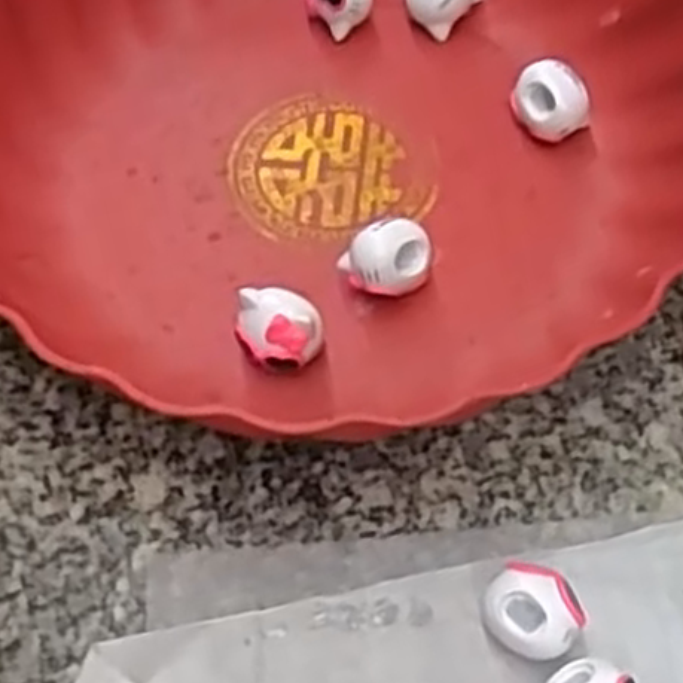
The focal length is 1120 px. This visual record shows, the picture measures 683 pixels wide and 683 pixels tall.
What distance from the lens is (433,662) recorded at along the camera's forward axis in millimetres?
287

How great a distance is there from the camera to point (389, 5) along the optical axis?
42.8 centimetres

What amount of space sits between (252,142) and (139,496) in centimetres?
13.5

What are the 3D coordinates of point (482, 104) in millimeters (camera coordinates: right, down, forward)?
(50, -83, 402)

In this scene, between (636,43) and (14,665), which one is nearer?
(14,665)

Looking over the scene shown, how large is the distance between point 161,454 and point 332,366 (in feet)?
0.190

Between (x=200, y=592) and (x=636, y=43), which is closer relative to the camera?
(x=200, y=592)

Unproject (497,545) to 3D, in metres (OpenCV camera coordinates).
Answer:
(0.044, 0.057, 0.307)

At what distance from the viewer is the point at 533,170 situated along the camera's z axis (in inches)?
15.10

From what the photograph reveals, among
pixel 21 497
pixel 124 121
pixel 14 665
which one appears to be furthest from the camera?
pixel 124 121

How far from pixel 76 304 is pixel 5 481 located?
0.061m

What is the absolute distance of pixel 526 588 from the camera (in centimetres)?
27.7

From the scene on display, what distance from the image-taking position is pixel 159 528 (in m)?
0.313

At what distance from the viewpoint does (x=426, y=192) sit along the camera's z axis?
1.242ft

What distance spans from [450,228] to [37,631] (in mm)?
180

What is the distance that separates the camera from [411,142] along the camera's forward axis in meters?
0.394

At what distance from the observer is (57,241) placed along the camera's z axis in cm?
36.5

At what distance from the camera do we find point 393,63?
0.421 meters

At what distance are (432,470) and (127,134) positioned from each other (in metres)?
0.163

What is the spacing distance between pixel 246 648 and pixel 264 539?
0.112 ft

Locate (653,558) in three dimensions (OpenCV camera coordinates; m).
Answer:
(0.086, 0.059, 0.300)

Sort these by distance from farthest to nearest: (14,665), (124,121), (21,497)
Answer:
1. (124,121)
2. (21,497)
3. (14,665)

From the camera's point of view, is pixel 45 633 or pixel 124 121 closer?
pixel 45 633
